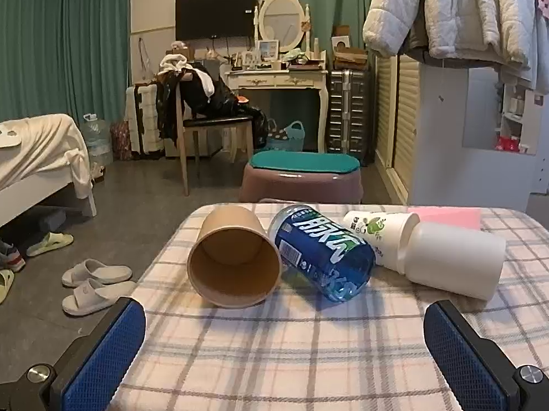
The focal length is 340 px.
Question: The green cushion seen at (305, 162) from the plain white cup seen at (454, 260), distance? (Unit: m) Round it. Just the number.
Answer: 0.69

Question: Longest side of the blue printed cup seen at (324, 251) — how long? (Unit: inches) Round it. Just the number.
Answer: 5

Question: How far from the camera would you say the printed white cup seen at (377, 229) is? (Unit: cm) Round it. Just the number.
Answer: 36

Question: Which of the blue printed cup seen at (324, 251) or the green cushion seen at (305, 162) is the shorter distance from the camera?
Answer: blue printed cup

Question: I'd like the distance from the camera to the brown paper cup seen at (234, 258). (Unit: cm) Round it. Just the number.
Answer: 39

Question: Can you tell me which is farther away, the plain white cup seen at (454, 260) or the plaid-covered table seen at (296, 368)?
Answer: plain white cup

